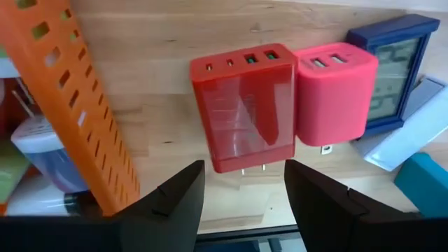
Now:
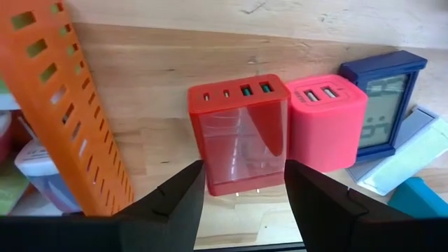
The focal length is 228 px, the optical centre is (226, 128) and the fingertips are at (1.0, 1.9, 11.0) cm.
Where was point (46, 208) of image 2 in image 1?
[48, 189]
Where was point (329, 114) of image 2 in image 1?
[338, 79]
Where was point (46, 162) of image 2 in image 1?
[43, 138]
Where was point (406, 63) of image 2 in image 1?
[417, 25]
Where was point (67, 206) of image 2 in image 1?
[69, 186]
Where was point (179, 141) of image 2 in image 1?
[181, 119]
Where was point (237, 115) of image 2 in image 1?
[242, 83]
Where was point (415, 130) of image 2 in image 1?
[424, 100]
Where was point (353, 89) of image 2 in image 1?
[363, 54]
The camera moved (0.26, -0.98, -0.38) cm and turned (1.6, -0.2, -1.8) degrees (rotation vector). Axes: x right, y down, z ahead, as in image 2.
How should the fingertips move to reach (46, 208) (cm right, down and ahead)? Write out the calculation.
Same point in image 1: (48, 189)
Lens distortion: small
Corrected for the turn = (48, 189) rotated by (-1.6, 0.2, 1.8) degrees = (46, 190)
Disparity in y = 190 − 208 = -18 px
Pixels from centre = 190 − 128 = 62 px
Depth = (focal length × move down − pixels from centre × move ahead) / disparity = (228 × (-0.98) − 62 × (-0.38)) / (-18) = (-223.44 − (-23.56)) / (-18) = -199.88 / (-18) = 11.1 cm
Right of the camera ≈ -8.9 cm
Down from the camera ≈ 4.0 cm
Offset = (right, down, depth) − fingertips = (-8.9, 4.0, 11.1) − (1.0, 1.9, 11.0) = (-9.9, 2.1, 0.1) cm
Is that point where the fingertips would close? no
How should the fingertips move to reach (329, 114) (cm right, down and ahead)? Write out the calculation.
Same point in image 1: (338, 79)
Lens distortion: small
Corrected for the turn = (338, 79) rotated by (-1.6, 0.2, 1.8) degrees = (340, 89)
Disparity in y = 89 − 114 = -25 px
Pixels from centre = 89 − 128 = -39 px
Depth = (focal length × move down − pixels from centre × move ahead) / disparity = (228 × (-0.98) − (-39) × (-0.38)) / (-25) = (-223.44 − 14.82) / (-25) = -238.26 / (-25) = 9.5 cm
Right of the camera = (x − centre x) × depth / focal length = (329 − 226) × 9.5 / 228 = 4.3 cm
Down from the camera = (y − centre y) × depth / focal length = (114 − 128) × 9.5 / 228 = -0.6 cm
Offset = (right, down, depth) − fingertips = (4.3, -0.6, 9.5) − (1.0, 1.9, 11.0) = (3.3, -2.5, -1.5) cm
Is that point where the fingertips would close? no
